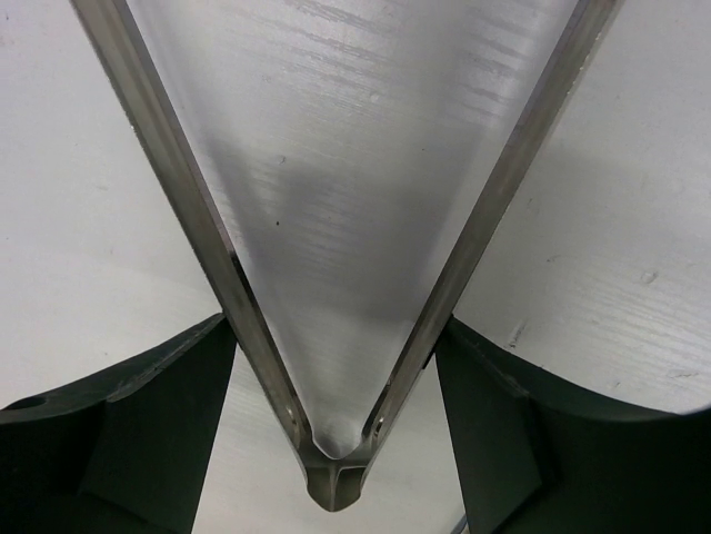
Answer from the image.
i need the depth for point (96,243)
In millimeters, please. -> From where the picture was taken, point (96,243) is about 157 millimeters away.
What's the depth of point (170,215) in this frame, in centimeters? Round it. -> Seen from the camera, point (170,215) lies at a depth of 15 centimeters.
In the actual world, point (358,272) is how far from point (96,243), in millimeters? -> The distance of point (358,272) from point (96,243) is about 97 millimeters.
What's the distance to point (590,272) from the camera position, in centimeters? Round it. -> Relative to the camera, point (590,272) sits at a depth of 14 centimeters.
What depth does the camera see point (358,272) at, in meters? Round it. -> The camera sees point (358,272) at a depth of 0.15 meters.
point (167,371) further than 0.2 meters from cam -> no
